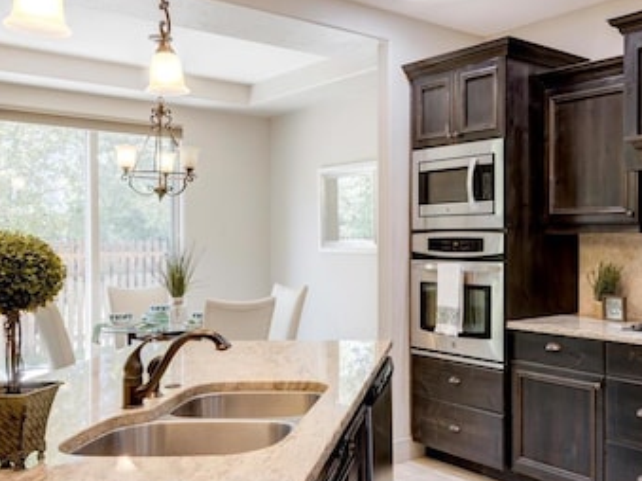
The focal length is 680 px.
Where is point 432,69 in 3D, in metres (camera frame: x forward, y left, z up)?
(4.02, -0.67, 1.02)

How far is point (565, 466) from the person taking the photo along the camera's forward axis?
3.29 metres

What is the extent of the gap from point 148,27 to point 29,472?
158 inches

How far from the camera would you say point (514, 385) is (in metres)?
3.58

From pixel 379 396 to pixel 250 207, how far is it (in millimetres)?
5049

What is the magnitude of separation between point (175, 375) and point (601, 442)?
2.03 m

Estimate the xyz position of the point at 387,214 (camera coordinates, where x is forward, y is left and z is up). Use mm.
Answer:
(4124, -408, 154)

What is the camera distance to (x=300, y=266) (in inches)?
272

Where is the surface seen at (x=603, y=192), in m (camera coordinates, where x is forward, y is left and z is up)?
(3.41, -1.47, 0.25)

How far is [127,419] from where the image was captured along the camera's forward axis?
1860 mm

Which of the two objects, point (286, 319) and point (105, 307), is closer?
point (286, 319)

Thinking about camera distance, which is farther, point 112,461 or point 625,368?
point 625,368

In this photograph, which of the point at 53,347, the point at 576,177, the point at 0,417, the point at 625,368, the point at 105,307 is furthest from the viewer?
the point at 105,307

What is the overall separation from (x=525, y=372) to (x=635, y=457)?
28.5 inches

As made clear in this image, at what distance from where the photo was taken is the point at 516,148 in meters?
3.64

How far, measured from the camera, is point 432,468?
13.2 ft

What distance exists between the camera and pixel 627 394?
2.99 meters

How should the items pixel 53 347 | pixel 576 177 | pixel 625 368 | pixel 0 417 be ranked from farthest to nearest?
1. pixel 53 347
2. pixel 576 177
3. pixel 625 368
4. pixel 0 417

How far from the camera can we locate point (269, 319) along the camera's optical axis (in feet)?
15.2

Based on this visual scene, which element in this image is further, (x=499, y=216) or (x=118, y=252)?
(x=118, y=252)

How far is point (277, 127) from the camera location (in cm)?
731

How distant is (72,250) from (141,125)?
4.22 ft

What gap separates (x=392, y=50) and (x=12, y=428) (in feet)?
10.8
